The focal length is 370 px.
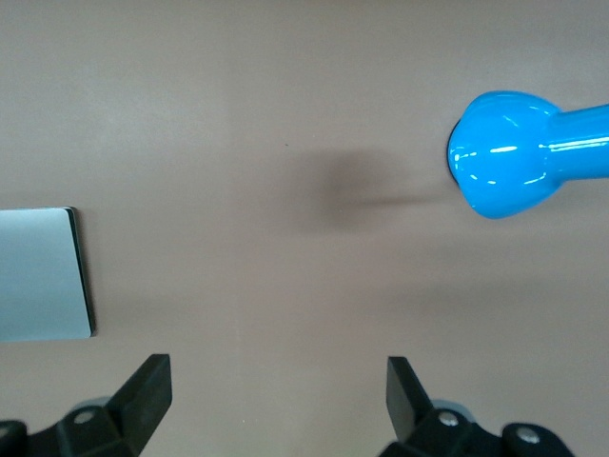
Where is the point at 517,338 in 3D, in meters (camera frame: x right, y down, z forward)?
(0.349, 0.180, 0.606)

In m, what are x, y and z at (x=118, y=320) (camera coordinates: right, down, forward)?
(-0.304, 0.146, 0.591)

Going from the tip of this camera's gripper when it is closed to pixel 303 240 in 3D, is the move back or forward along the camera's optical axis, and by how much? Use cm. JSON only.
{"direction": "forward", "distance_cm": 41.0}

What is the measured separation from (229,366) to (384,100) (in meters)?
0.49

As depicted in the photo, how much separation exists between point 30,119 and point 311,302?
50.1cm

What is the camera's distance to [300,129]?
1.785ft

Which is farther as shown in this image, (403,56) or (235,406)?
(235,406)

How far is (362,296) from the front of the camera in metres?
0.59

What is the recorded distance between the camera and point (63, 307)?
1.894ft

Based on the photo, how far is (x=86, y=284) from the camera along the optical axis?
0.58 metres

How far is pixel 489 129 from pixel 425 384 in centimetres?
46.1

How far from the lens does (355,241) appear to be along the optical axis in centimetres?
57.5

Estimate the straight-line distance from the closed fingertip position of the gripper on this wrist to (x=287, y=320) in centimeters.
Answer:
44.1

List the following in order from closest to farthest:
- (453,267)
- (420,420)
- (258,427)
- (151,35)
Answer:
(420,420)
(151,35)
(453,267)
(258,427)

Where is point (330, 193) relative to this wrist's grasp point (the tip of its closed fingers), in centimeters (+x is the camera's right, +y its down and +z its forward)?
(4.7, -11.5, 39.8)

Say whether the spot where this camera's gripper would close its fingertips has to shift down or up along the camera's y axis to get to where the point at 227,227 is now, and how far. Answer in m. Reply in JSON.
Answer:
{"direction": "up", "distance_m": 0.064}

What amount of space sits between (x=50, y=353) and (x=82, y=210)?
24.8 cm

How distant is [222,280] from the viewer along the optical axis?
582 mm

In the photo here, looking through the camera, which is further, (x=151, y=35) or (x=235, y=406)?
(x=235, y=406)

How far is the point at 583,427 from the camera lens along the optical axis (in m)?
0.64

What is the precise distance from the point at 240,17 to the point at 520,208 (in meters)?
0.44

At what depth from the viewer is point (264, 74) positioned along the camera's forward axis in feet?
1.74

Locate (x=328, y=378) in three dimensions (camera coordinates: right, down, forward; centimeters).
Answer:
(3.7, 24.8, 61.4)

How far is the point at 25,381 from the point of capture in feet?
1.99

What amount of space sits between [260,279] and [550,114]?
0.43 metres

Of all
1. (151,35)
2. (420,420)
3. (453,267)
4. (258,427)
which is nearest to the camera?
(420,420)

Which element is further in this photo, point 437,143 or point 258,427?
point 258,427
